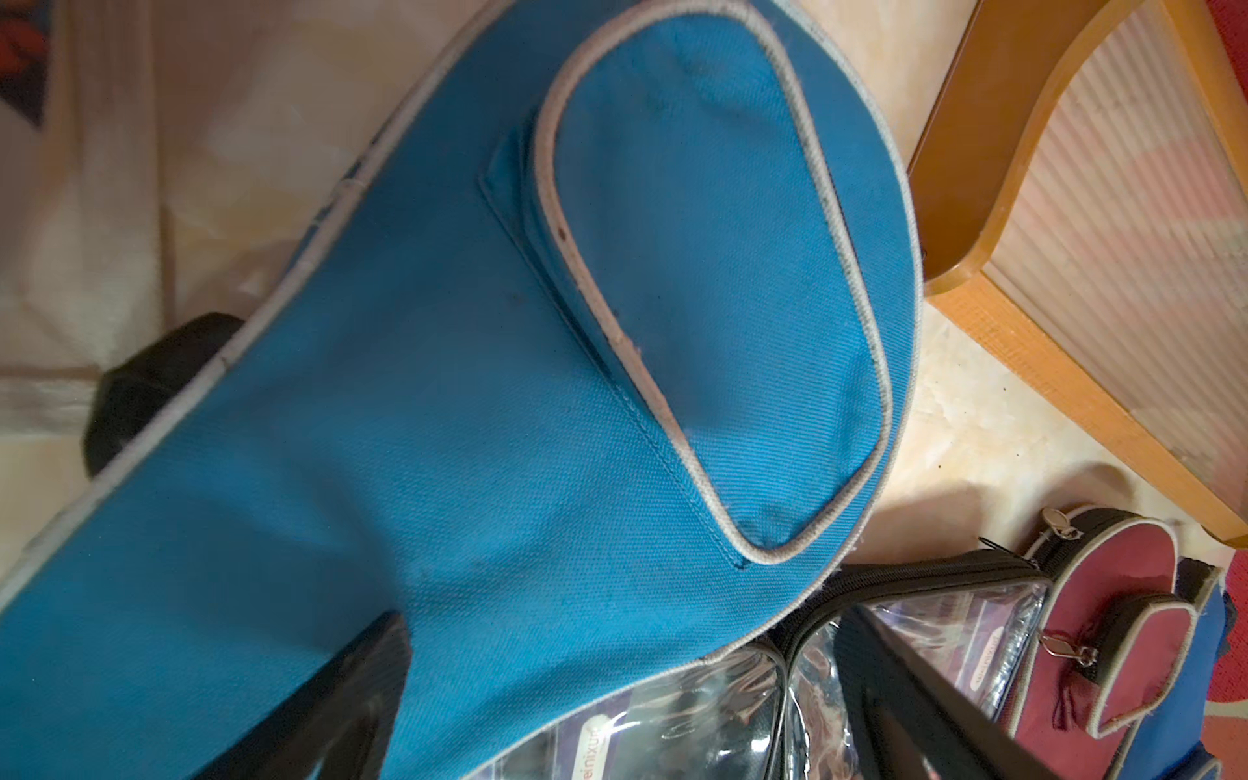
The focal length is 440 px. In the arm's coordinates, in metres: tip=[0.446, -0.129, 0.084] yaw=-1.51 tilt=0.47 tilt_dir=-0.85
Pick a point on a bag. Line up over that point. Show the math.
Bag: at (1107, 651)
Spot straight below the gripper: (595, 590)
Error right in the picture ~ 0.306 m
Error up in the picture ~ -0.118 m
Picture right, in the arm's axes = (cos(yaw), sin(yaw)) = (cos(-1.51), sin(-1.51)) = (0.061, -0.998)
Picture up, in the arm's axes = (-sin(yaw), cos(yaw)) = (0.998, 0.061)
Move = error right * picture right + error up * picture up = 0.306 * (0.061, -0.998) + (-0.118) * (0.998, 0.061) = (-0.099, -0.313) m
Target = tip + move = (0.446, -0.129) + (-0.099, -0.313) = (0.347, -0.442) m
Length of the move = sqrt((-0.099)**2 + (-0.313)**2) = 0.328 m
Lined up before the move (within 0.02 m)? 0.328 >= 0.02, so no
